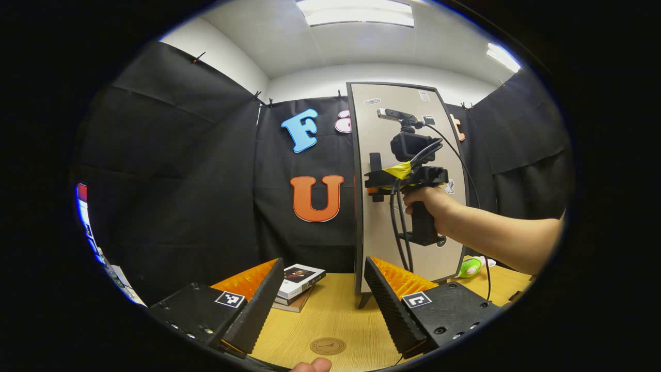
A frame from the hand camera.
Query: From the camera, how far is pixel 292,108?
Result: The distance between the lens and pixel 292,108 is 43.1 inches.
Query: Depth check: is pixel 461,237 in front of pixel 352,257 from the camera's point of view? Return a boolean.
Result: True
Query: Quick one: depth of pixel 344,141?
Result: From the viewpoint of this photo, pixel 344,141 is 39.0 inches away.
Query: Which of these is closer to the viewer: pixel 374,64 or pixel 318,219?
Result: In this photo, of pixel 374,64 and pixel 318,219, the one closer to the camera is pixel 318,219.
